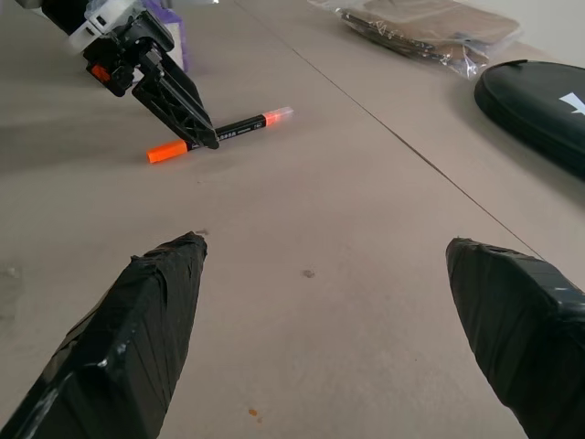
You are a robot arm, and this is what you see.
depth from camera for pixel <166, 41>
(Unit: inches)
Around 10.6 in
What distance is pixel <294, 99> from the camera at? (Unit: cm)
Around 36.2 cm
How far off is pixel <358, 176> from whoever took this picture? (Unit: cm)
Around 28.0 cm
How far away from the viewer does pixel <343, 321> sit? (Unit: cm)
Around 19.2 cm
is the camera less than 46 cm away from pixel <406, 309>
Yes
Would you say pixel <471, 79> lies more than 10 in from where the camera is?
Yes
